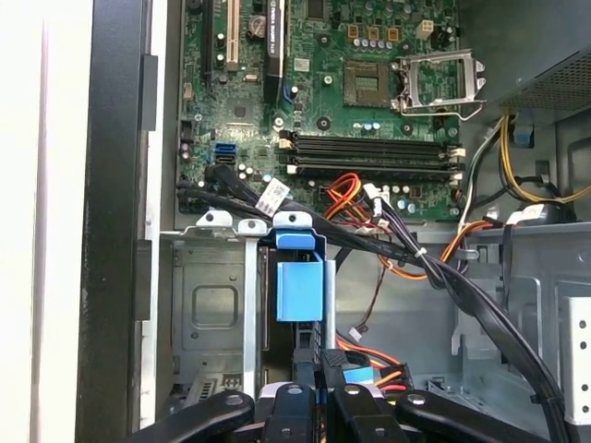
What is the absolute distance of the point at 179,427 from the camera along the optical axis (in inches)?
3.61

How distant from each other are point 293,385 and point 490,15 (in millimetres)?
331

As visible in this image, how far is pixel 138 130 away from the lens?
14.4cm

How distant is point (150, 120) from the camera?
0.148 m

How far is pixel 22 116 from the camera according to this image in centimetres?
30.4

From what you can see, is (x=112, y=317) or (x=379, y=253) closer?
(x=112, y=317)

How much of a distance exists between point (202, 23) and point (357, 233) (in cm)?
21.7

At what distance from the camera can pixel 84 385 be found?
0.441 ft

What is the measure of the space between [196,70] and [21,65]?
149mm

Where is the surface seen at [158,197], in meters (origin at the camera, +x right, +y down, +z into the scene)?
(-0.055, -0.011, 0.149)

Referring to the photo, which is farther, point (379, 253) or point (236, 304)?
point (236, 304)

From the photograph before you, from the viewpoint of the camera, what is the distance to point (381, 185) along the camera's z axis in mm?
309

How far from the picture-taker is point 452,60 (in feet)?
1.052

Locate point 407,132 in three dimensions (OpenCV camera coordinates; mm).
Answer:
(101, -82, 323)

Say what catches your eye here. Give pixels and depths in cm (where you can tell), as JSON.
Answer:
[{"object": "light blue wire plug", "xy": [359, 375]}, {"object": "cage", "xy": [213, 305], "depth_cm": 30.8}]

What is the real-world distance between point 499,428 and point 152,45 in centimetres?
17.9

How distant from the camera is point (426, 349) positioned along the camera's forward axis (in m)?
0.333

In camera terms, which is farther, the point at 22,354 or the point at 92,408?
the point at 22,354
